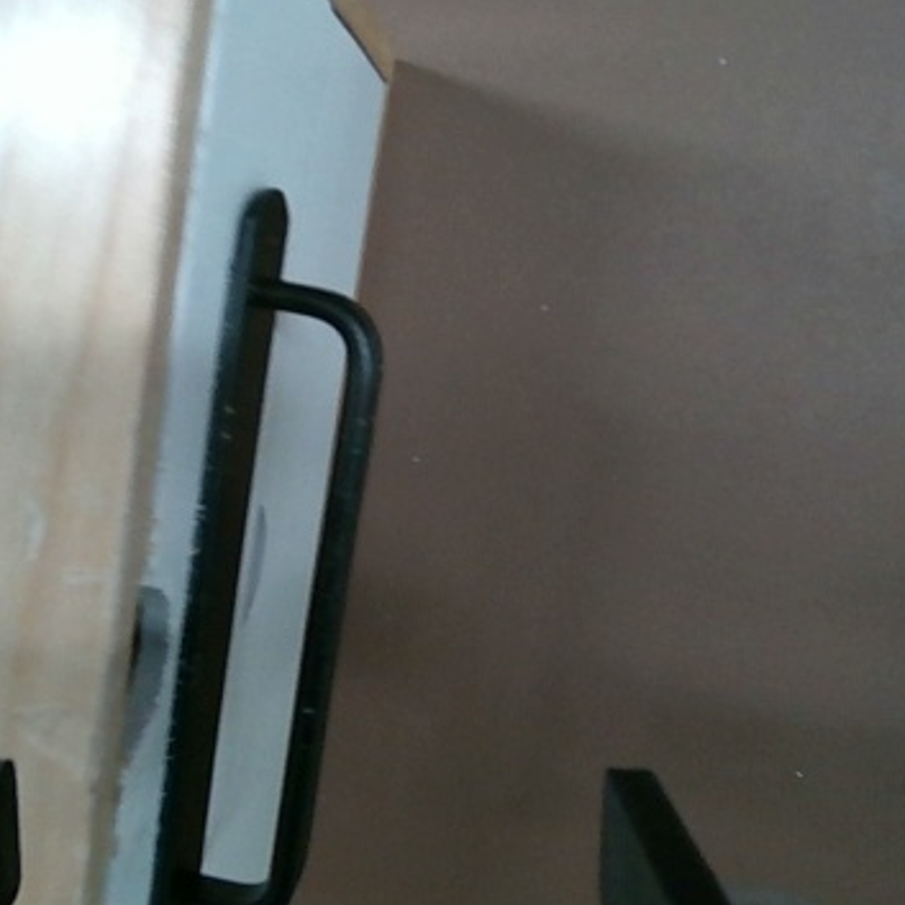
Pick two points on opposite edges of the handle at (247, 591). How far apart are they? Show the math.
Actual size ≈ 3.7 cm
Opposite edges: (191, 584), (344, 604)
Size in the image = √((344 − 191)² + (604 − 584)²) = 154 px
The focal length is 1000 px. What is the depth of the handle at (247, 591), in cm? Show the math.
Distance from the camera = focal length × actual size ÷ size in the image = 1000 × 3.7 ÷ 154 = 24.0 cm
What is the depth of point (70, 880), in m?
0.204
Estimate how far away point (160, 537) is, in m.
0.212
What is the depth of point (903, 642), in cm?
37.2
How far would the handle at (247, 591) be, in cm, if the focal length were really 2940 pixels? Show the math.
Distance from the camera = focal length × actual size ÷ size in the image = 2940 × 3.7 ÷ 154 = 70.6 cm
